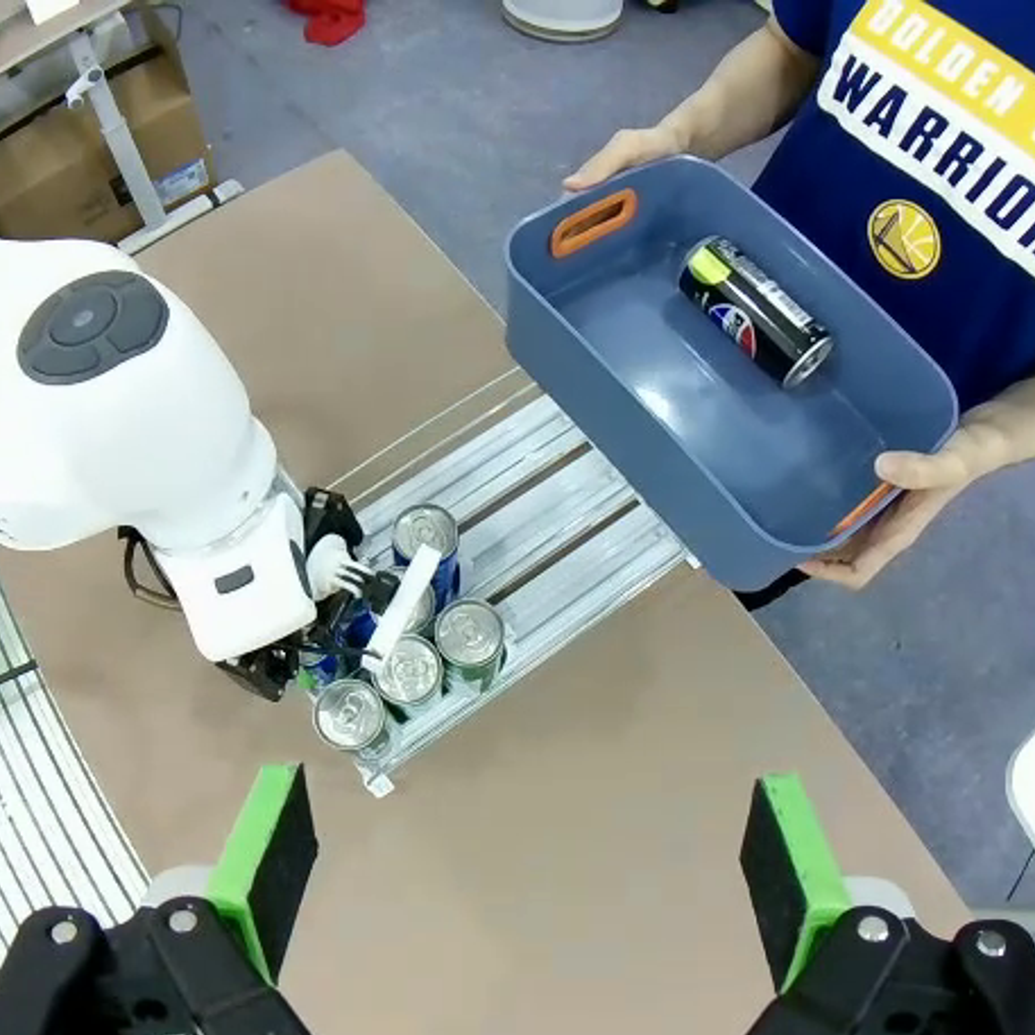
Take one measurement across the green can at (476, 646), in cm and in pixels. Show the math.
Actual span: about 5.0 cm
Edges: (438, 646), (506, 646)
Span in the image = 506 - 438 = 68 px
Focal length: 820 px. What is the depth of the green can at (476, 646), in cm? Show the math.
Depth = focal length * actual span / span in the image = 820 * 5.0 / 68 = 60.3 cm
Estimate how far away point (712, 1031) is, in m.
0.628
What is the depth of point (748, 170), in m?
2.089
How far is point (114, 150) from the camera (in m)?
1.533
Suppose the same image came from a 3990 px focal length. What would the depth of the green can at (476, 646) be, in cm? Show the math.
Depth = focal length * actual span / span in the image = 3990 * 5.0 / 68 = 293.4 cm
